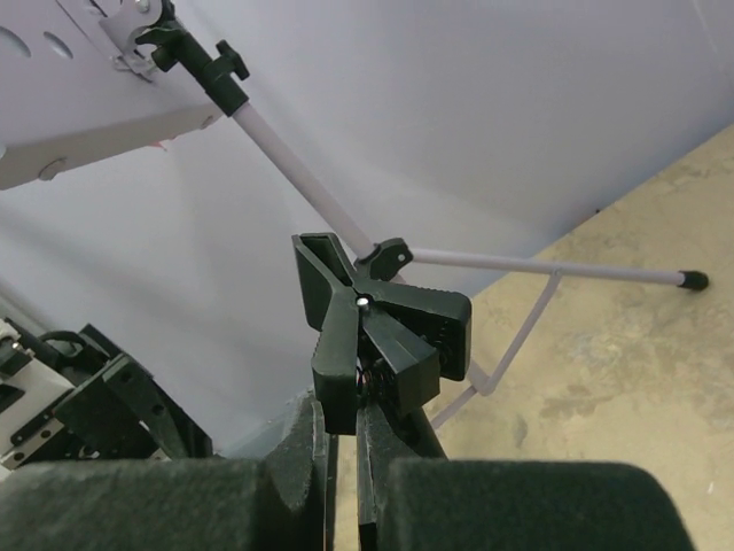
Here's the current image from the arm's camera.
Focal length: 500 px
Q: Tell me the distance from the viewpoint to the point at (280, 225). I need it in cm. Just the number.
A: 75.7
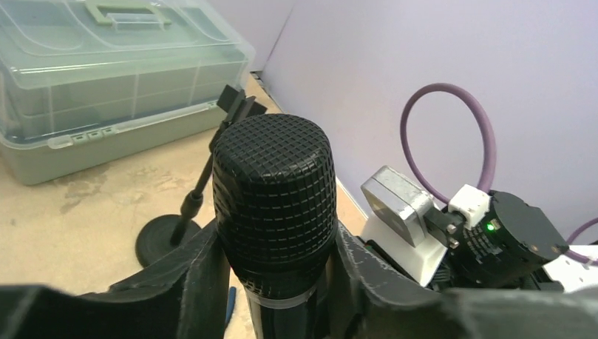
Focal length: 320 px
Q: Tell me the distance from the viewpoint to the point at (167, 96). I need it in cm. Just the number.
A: 52.3
